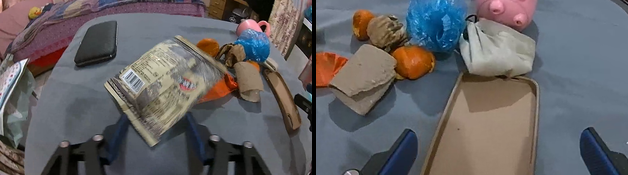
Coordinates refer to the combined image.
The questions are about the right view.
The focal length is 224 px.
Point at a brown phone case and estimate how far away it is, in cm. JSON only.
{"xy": [481, 155], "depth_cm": 15.8}
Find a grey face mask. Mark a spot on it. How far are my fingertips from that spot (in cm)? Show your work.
Where the fingertips would meet: pixel (499, 128), depth: about 12.9 cm
Grey face mask: pixel (497, 50), depth: about 20.5 cm
Ahead = object depth - fingertip depth = 20.5 - 12.9 = 7.6 cm
Right of the fingertips: about -0.2 cm
Down from the fingertips: about -5.2 cm
Straight-line distance = sqrt(ahead^2 + right^2 + down^2) = sqrt(7.6^2 + (-0.2)^2 + (-5.2)^2) = 9.2 cm
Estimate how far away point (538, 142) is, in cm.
17.3
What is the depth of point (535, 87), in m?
0.21
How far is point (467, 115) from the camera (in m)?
0.18
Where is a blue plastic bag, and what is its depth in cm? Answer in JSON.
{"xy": [434, 18], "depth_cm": 18.7}
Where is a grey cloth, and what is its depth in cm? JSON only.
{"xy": [587, 64], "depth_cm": 25.2}
